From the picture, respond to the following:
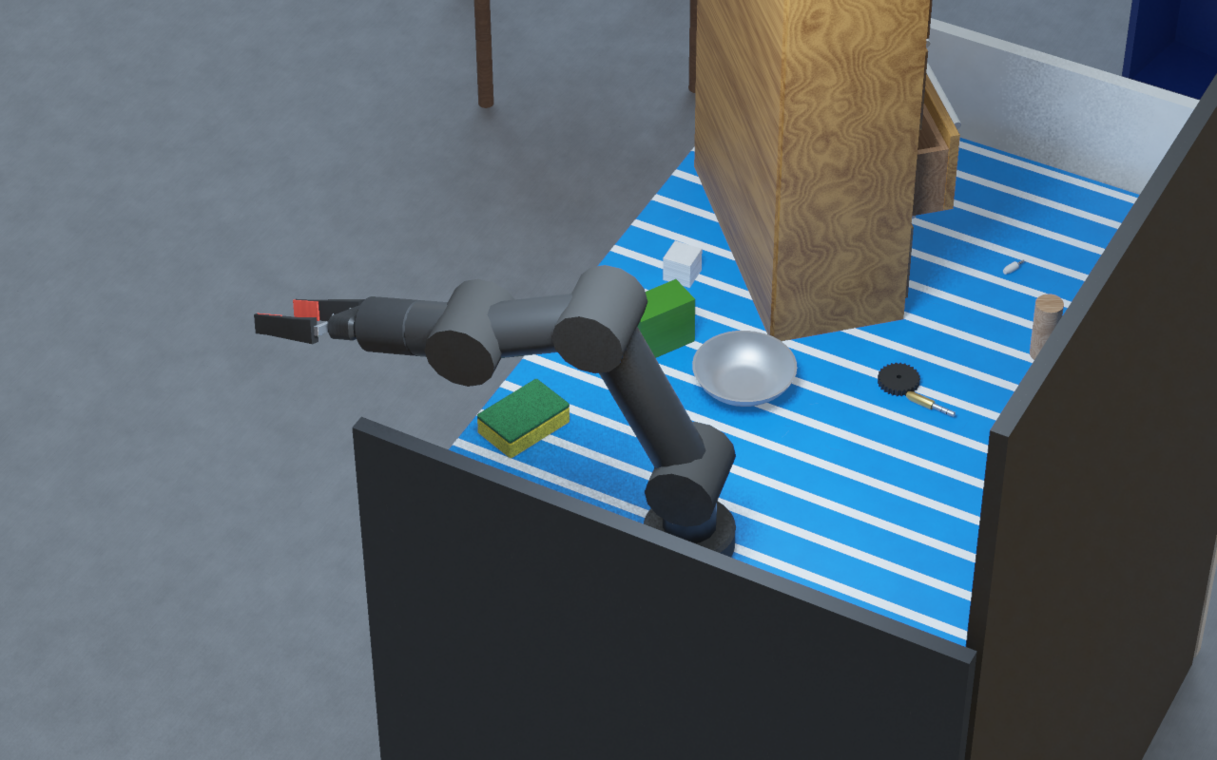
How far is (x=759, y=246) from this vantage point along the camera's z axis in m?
3.82

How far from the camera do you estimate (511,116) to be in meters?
5.53

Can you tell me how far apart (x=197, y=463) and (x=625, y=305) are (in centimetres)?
167.5

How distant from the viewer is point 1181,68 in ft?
18.35

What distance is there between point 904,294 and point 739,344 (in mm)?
219

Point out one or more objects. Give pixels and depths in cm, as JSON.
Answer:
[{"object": "cylinder", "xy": [1045, 320], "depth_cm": 377.1}, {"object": "block", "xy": [668, 318], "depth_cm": 379.7}]

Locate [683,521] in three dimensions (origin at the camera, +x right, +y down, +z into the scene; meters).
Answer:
(0.085, 0.160, 3.507)

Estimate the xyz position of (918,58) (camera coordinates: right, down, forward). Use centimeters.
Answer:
(36.0, -37.4, 359.4)

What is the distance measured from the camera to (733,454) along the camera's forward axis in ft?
11.58

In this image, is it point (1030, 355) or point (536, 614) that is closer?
point (536, 614)

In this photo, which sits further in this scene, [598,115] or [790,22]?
[598,115]

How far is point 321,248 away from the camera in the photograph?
17.284ft

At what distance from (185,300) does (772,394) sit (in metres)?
1.68

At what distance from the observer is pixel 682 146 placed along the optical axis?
546.2cm

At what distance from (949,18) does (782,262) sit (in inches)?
82.03

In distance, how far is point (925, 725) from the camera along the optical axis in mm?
3312

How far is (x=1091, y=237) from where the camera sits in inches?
157.14

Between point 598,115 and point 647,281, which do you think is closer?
point 647,281
